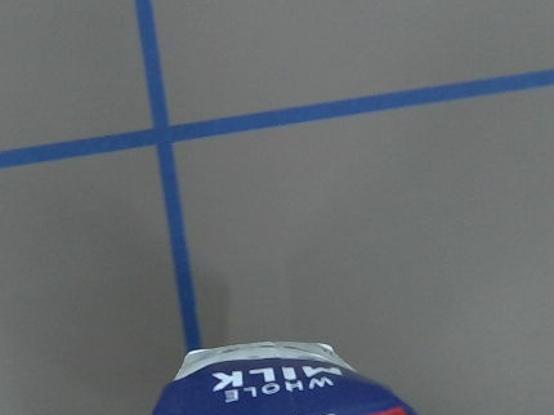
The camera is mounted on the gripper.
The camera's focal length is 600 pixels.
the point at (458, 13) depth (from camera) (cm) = 39.4
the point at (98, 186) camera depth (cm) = 36.6
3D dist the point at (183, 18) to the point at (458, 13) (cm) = 17.3
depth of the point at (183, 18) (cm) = 37.5
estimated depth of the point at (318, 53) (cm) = 38.4
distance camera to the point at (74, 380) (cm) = 36.0
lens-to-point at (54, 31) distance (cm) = 36.7
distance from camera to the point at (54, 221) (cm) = 36.3
